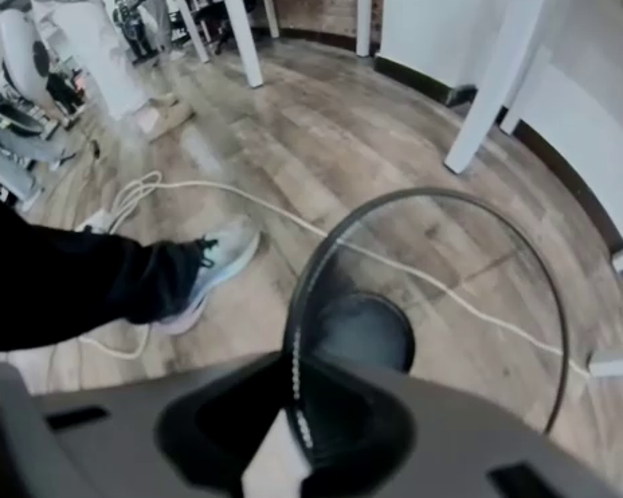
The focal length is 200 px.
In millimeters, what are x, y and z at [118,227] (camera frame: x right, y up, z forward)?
(-615, 73, 480)

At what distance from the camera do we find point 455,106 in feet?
2.196

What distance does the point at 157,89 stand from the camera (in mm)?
1078

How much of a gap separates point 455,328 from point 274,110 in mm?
871

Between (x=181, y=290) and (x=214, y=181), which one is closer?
(x=181, y=290)

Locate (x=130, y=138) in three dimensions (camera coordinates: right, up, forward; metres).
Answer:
(-0.929, 0.591, 0.738)

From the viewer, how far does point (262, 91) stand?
2.529ft

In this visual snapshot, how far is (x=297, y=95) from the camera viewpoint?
72.4cm

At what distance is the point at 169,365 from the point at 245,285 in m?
0.236

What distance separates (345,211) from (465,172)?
0.404 metres

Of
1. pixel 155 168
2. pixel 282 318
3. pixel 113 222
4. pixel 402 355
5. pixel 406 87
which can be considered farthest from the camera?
pixel 406 87

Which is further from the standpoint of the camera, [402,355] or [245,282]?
[245,282]

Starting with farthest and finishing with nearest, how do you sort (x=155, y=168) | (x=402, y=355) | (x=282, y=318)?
(x=155, y=168), (x=282, y=318), (x=402, y=355)

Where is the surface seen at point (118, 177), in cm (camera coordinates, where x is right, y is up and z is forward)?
(-79.7, 30.8, 60.1)

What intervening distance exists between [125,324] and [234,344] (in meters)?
0.291

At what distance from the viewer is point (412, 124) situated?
0.607 meters

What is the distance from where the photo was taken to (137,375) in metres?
0.300

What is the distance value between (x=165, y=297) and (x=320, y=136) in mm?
599

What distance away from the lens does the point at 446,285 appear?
377 millimetres

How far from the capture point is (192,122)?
70.7 cm

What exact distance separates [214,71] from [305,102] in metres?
0.974

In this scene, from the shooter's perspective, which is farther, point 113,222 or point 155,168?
point 155,168

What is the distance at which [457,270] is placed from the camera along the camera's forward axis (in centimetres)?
38.9
